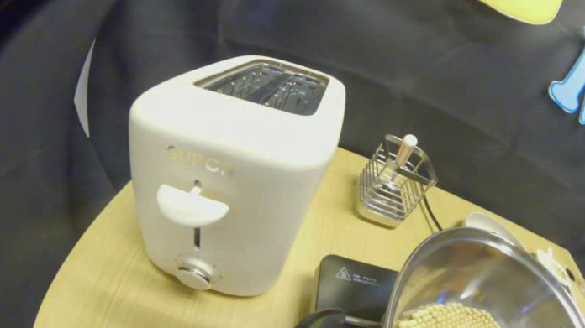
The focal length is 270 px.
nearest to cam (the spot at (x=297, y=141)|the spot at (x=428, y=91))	The spot at (x=297, y=141)
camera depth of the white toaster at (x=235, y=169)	0.125 m
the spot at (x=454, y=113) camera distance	0.460 m
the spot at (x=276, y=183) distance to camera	0.130 m
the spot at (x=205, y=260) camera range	0.169 m
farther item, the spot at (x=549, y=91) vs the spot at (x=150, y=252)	The spot at (x=549, y=91)
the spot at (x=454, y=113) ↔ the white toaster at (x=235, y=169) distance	0.493 m
